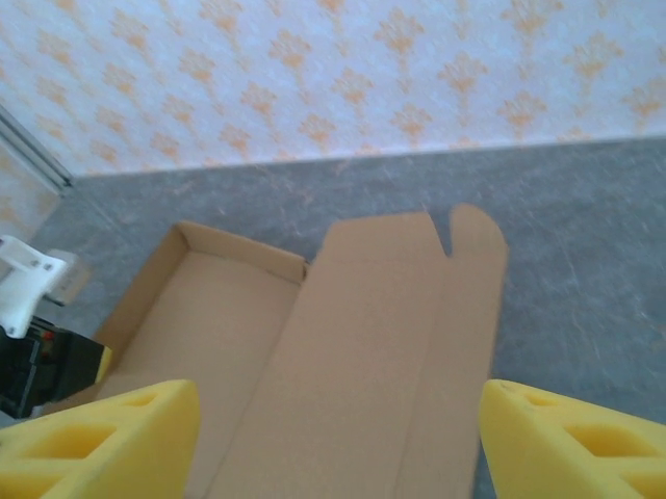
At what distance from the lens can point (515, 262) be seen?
435 mm

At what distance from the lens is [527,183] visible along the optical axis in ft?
1.627

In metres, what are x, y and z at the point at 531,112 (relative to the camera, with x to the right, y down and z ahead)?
(0.253, -0.174, 0.527)

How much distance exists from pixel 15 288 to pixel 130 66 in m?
0.400

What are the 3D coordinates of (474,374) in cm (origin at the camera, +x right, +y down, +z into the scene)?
(11.4, 10.8, 33.9)

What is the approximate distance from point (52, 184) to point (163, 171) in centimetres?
27.5

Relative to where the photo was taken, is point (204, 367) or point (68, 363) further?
point (204, 367)

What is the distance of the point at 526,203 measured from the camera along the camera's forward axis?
479 millimetres

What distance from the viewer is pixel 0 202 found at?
2.394ft

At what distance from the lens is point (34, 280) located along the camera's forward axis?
33.2cm

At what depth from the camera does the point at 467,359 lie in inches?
13.74

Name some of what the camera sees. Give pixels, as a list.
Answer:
- lid panel [355, 344]

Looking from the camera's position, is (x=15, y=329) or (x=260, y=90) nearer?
(x=15, y=329)

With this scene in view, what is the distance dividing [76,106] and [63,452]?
0.767 metres

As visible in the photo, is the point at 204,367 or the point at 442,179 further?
the point at 442,179

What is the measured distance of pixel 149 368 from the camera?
432 millimetres

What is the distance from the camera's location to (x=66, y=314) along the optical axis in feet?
1.856

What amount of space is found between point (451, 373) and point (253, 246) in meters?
0.252
